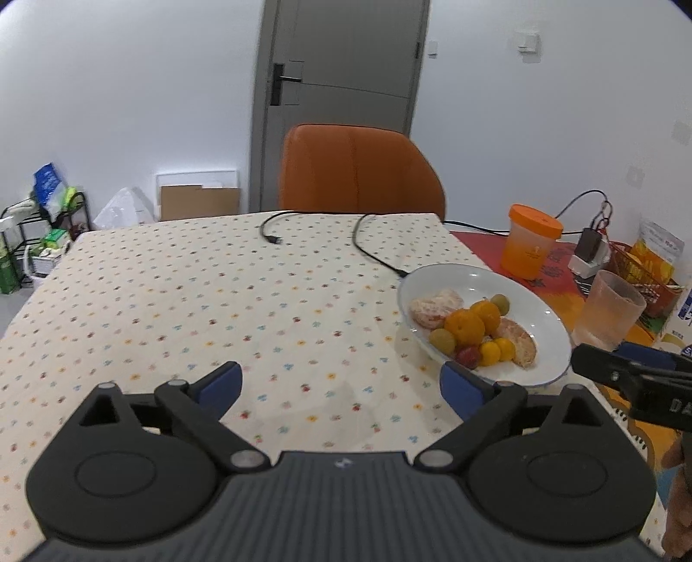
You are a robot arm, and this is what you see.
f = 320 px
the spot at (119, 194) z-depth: 130.7 centimeters
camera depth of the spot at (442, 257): 50.5 centimeters
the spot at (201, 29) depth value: 109.5 centimeters
